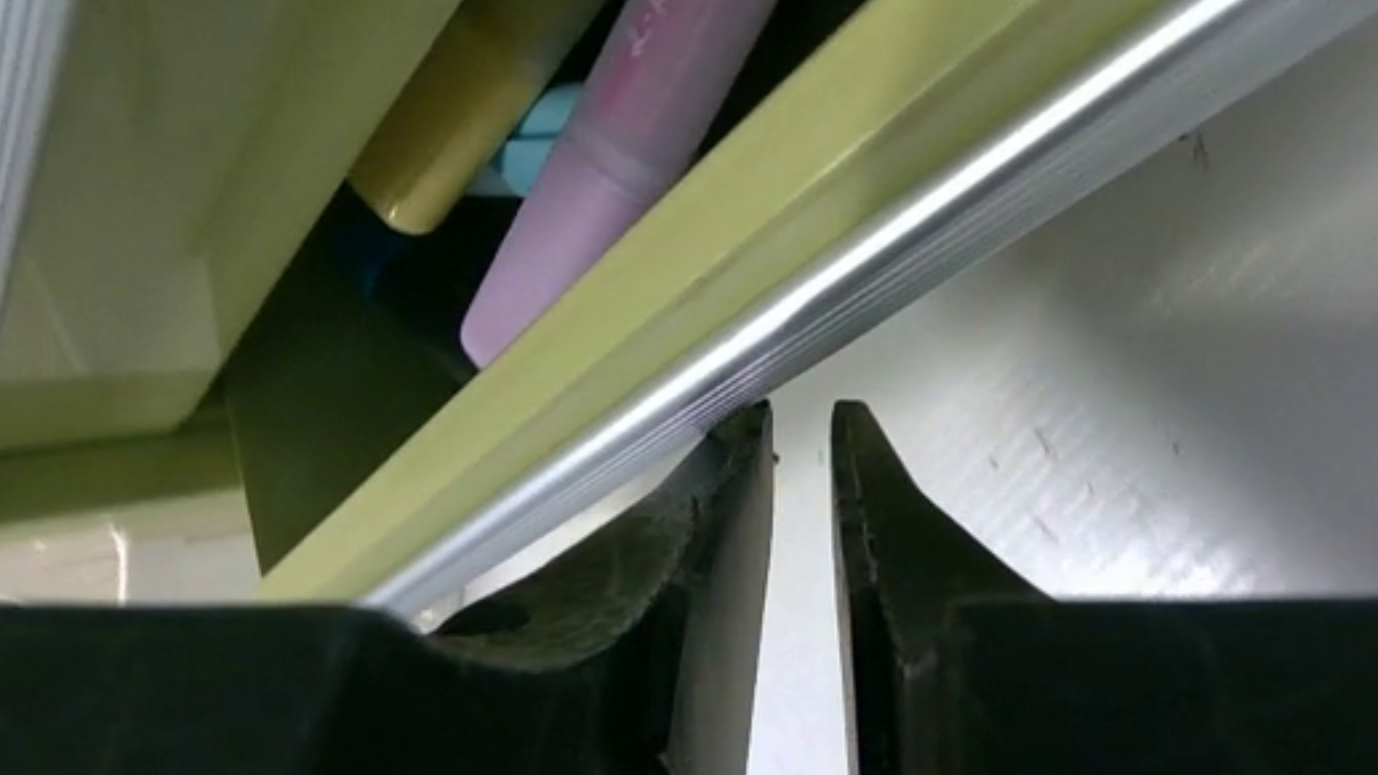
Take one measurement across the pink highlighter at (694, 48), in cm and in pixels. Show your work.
Physical size ≈ 1.8 cm
Opposite edges: (623, 10), (736, 71)
Apparent size = √((736 − 623)² + (71 − 10)²) = 128 px
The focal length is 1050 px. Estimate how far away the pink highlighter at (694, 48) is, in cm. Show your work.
Depth = focal length × physical size / apparent size = 1050 × 1.8 / 128 = 14.8 cm
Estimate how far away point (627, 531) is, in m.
0.096
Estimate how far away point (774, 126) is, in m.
0.097
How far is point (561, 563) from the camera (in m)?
0.089
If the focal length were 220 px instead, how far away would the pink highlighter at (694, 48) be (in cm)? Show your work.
Depth = focal length × physical size / apparent size = 220 × 1.8 / 128 = 3.1 cm
